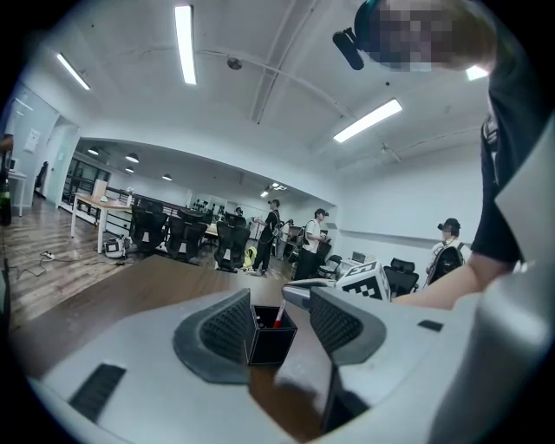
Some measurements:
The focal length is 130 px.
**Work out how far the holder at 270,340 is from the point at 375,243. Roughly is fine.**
about 3.1 m

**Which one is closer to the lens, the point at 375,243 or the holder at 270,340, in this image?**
the holder at 270,340

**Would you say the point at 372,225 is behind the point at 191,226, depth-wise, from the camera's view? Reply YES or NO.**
YES

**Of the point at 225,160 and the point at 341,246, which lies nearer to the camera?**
the point at 225,160

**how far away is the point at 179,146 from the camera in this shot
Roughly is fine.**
about 2.2 m

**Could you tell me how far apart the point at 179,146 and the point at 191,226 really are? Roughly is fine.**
about 2.0 m

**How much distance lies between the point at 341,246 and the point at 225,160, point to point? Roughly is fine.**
about 3.5 m

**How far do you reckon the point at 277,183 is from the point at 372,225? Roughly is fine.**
about 2.4 m

